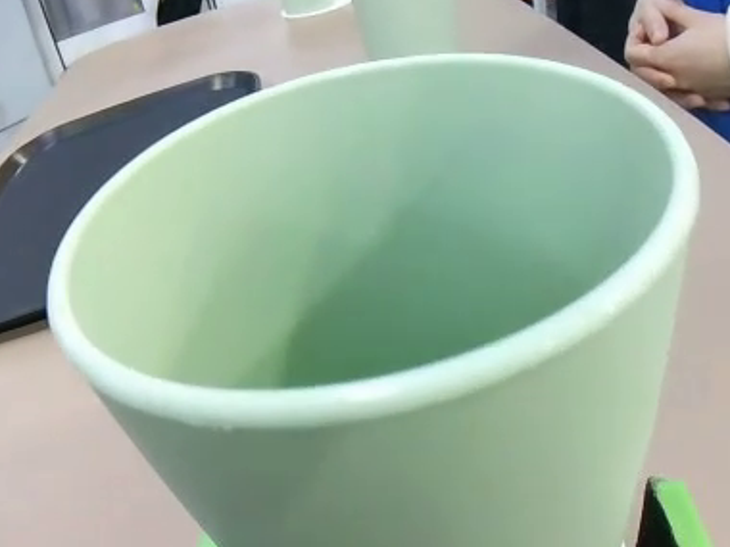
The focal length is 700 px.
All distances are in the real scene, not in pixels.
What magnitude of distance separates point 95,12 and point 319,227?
173.01 inches

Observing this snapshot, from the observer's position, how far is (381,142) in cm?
11.8

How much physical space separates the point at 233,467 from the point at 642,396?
46 millimetres

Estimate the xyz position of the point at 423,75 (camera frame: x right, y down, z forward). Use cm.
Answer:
(0.9, -3.3, 11.2)

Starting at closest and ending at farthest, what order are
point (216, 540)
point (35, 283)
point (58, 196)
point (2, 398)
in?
point (216, 540) < point (2, 398) < point (35, 283) < point (58, 196)

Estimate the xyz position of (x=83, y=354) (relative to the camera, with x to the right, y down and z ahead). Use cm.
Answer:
(-3.0, 0.8, 7.0)

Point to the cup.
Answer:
(392, 382)

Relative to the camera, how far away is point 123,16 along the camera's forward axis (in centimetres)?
391.8

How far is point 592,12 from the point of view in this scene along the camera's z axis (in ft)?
7.143

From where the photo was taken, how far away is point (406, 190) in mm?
121

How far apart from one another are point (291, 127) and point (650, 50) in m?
0.520

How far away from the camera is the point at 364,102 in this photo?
0.115m

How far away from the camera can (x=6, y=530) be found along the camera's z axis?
262 mm

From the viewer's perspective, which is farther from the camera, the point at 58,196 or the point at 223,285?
the point at 58,196

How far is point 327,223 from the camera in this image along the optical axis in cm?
12.2

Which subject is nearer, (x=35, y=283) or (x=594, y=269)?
(x=594, y=269)

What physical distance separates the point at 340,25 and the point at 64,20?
3.804m

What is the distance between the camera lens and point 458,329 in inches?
5.23
